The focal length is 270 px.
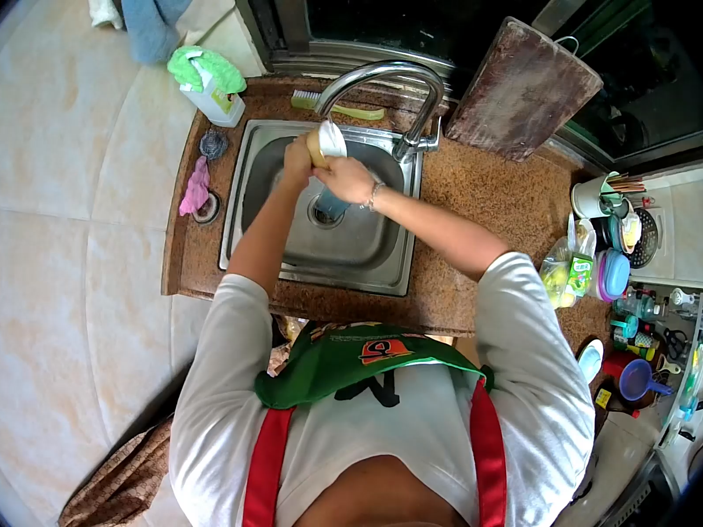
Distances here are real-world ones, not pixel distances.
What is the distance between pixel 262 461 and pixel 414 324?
0.507 m

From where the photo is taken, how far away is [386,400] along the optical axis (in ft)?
0.760

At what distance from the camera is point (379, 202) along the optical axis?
1.273 feet

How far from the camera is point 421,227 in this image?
359 mm

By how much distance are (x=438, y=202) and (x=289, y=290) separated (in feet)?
1.332

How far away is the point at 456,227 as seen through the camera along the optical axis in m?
0.340

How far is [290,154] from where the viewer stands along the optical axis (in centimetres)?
44.5

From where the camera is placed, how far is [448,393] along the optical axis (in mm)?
212

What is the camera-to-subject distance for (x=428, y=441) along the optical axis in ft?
0.524

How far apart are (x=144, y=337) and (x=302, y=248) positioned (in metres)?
0.517

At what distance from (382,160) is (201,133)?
1.617 ft

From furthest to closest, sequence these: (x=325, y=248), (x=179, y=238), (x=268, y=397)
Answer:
(x=325, y=248)
(x=179, y=238)
(x=268, y=397)

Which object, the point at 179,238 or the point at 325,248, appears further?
the point at 325,248

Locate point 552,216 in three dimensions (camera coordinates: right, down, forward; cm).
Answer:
(59.8, -14.0, 62.4)

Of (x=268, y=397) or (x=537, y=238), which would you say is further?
(x=537, y=238)

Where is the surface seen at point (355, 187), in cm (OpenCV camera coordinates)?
(0.7, -11.5, 39.8)

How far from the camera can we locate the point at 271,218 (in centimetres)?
38.3

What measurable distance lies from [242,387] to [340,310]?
39.0cm

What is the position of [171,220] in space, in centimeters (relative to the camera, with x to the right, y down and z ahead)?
(-42.2, -10.5, 52.5)

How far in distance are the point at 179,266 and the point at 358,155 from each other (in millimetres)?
543

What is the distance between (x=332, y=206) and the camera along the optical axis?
2.612 ft

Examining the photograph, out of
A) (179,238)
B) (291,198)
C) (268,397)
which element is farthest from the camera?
(179,238)
